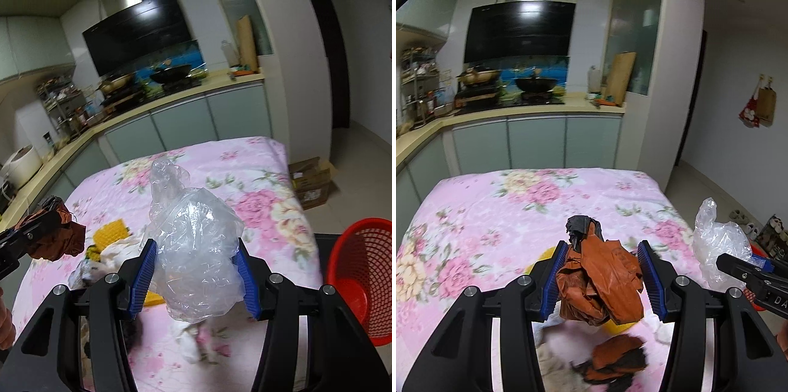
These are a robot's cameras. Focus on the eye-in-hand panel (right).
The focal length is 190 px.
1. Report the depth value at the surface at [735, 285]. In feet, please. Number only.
0.4
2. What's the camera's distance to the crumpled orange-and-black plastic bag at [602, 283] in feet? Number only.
0.3
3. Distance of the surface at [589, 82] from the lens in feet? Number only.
4.6
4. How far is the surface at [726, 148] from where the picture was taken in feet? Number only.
5.5
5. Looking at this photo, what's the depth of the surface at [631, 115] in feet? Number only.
3.5
